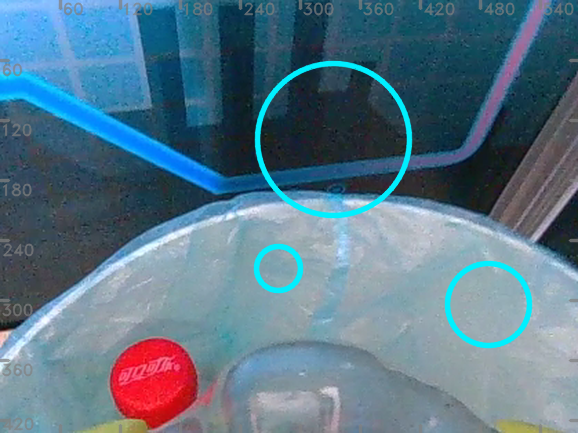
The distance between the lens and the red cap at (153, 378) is 0.19 m.
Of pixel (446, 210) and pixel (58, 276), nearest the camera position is pixel (446, 210).
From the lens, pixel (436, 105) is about 0.39 m away.
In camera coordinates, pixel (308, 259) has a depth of 0.22 m.
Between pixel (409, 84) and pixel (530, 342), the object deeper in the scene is pixel (409, 84).
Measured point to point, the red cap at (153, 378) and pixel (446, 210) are 0.13 m apart.
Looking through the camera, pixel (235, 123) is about 0.36 m away.
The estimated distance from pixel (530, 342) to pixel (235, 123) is 0.23 m.
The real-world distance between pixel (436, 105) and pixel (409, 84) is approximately 0.03 m.
